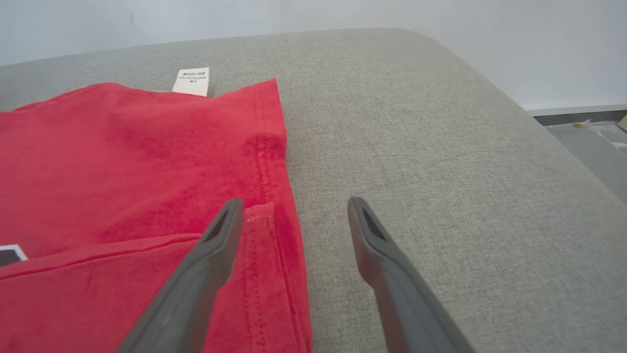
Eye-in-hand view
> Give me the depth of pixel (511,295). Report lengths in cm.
12.3cm.
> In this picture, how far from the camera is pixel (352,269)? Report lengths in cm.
12.8cm.
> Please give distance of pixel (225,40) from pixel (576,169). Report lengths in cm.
35.5cm.
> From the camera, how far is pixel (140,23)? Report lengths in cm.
45.6cm.
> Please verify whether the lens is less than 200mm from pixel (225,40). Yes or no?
No.
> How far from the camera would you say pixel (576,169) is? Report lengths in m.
0.187m.
